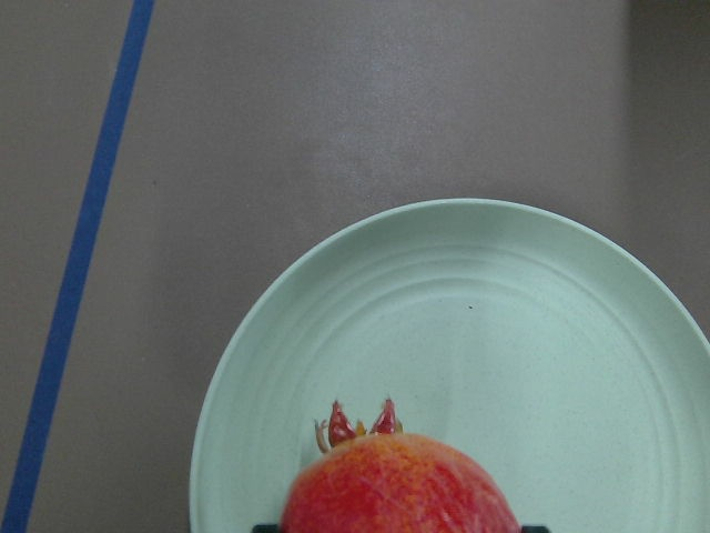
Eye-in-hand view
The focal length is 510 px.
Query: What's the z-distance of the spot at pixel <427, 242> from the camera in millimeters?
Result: 234 millimeters
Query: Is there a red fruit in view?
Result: Yes, there is a red fruit at the bottom of the photo.
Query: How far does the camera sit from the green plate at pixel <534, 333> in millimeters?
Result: 240 millimeters
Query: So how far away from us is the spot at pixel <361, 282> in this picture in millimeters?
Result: 234 millimeters
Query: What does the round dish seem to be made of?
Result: Plastic or glazed ceramic
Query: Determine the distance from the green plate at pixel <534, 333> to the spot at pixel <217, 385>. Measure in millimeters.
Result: 144 millimeters
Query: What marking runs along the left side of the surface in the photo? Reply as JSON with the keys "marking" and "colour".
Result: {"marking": "stripe", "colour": "blue"}
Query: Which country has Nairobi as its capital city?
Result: Nairobi is the capital city of Kenya.
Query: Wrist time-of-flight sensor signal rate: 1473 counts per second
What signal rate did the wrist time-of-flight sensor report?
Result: The wrist time-of-flight sensor reported a signal rate of 1473 counts per second.
